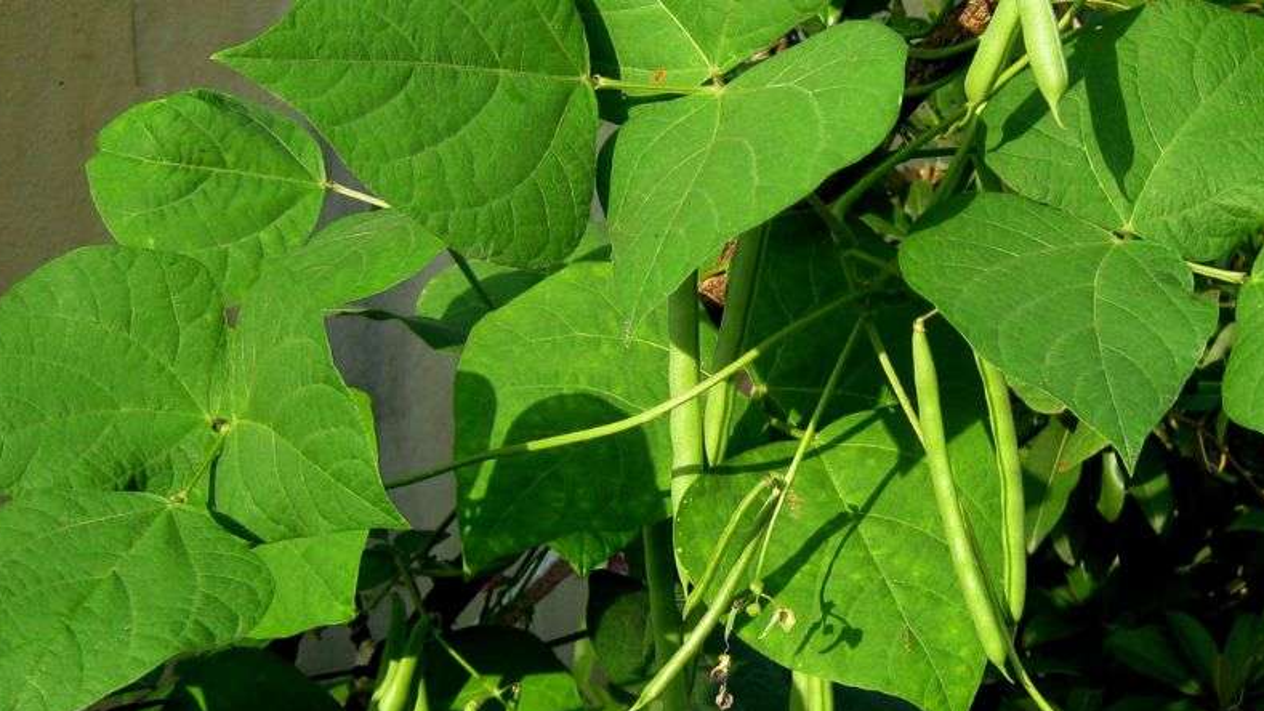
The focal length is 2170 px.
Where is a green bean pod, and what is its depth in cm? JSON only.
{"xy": [952, 505], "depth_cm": 71.4}
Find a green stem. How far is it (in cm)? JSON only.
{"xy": [636, 417], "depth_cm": 72.9}
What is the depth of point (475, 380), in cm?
76.2
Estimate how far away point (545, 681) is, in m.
0.85
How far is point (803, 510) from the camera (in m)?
0.73
